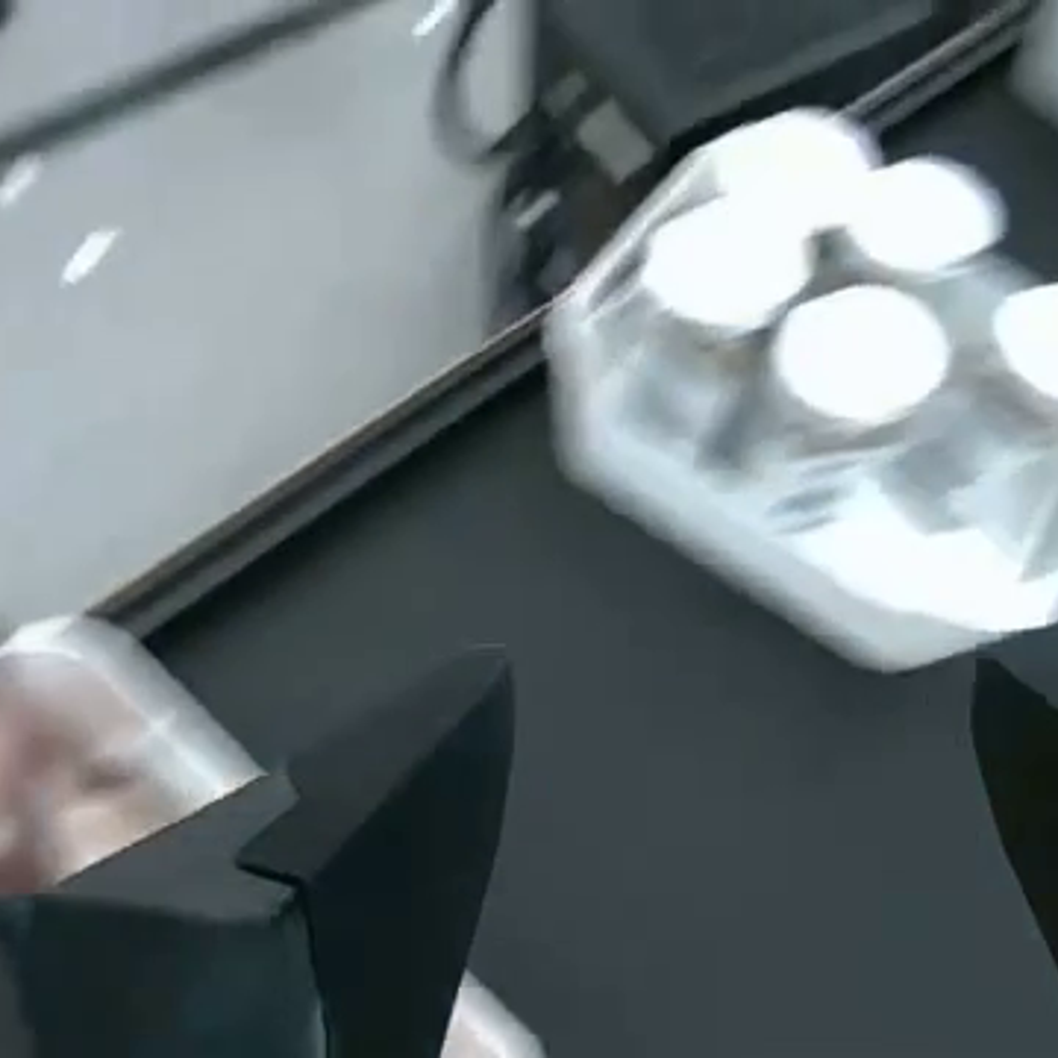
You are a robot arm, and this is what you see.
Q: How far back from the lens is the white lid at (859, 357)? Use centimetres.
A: 29.6 cm.
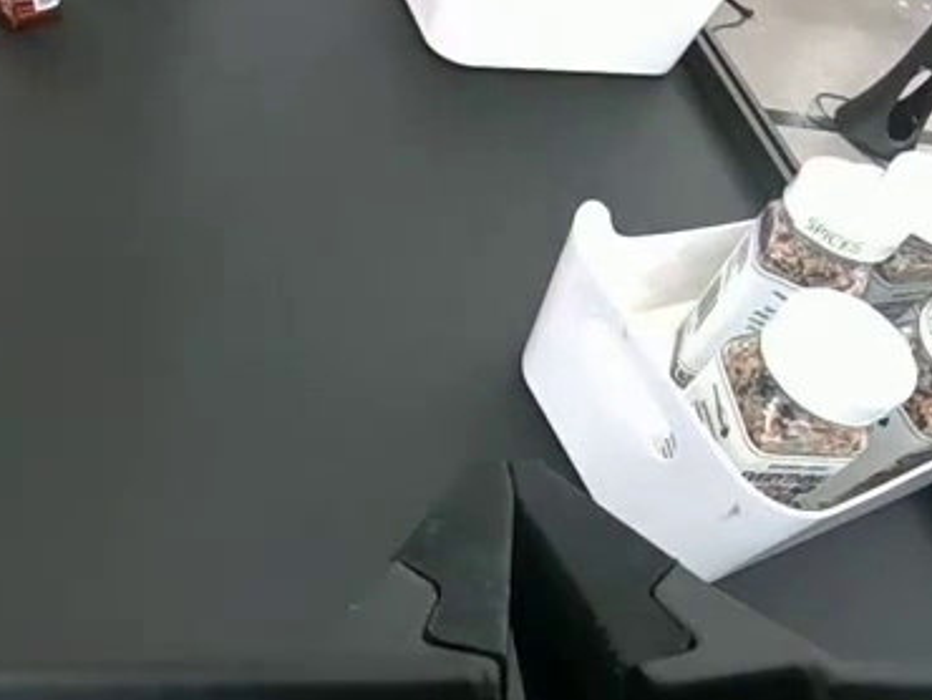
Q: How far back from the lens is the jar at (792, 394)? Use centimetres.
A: 24.7 cm.
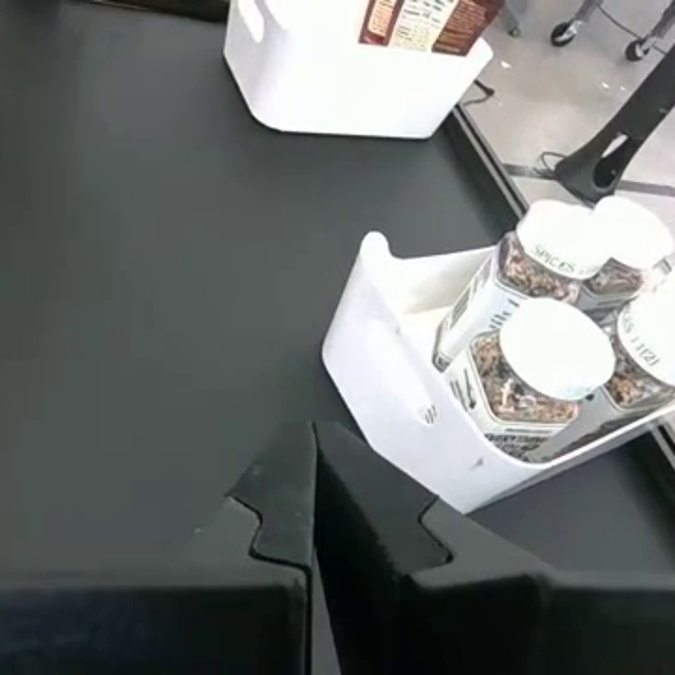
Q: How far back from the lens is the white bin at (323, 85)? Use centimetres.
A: 46.2 cm.
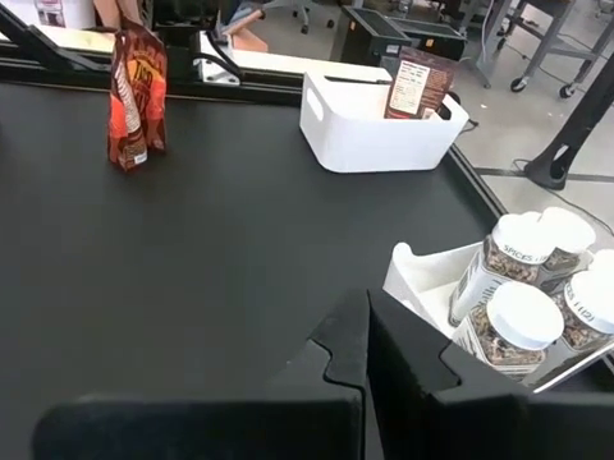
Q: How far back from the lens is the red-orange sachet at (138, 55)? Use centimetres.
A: 40.4 cm.
